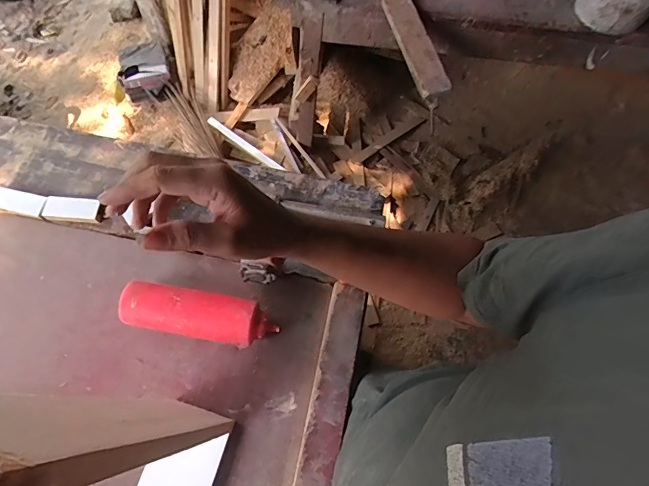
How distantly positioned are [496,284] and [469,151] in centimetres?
171.3

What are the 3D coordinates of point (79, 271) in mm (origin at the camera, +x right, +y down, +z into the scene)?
(-435, 50, 692)

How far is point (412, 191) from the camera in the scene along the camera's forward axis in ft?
5.860

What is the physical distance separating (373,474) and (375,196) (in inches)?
19.26

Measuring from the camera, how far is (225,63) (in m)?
1.751

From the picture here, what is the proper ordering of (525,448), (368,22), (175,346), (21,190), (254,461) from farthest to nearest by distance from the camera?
1. (368,22)
2. (21,190)
3. (175,346)
4. (254,461)
5. (525,448)

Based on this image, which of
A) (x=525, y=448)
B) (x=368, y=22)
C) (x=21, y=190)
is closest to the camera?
(x=525, y=448)

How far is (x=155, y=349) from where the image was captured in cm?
64.9

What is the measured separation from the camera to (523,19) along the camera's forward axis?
117.1cm

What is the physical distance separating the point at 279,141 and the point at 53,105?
125.7cm

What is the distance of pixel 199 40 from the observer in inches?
66.56

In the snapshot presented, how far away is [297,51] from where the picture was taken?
136.9 centimetres

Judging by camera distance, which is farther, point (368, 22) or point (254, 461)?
point (368, 22)

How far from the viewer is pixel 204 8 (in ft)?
5.217

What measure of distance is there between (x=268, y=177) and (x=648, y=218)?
606 millimetres

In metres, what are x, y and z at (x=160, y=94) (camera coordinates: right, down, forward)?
(-0.769, -0.699, 1.857)

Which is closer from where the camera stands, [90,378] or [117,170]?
[90,378]

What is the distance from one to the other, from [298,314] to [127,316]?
268mm

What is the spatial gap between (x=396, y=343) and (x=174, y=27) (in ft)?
5.277

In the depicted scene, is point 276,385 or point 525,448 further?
point 276,385

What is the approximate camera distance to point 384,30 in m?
1.191

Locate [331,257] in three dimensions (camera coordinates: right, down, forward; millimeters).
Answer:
(6, 14, 384)

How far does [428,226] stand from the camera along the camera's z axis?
68.64 inches
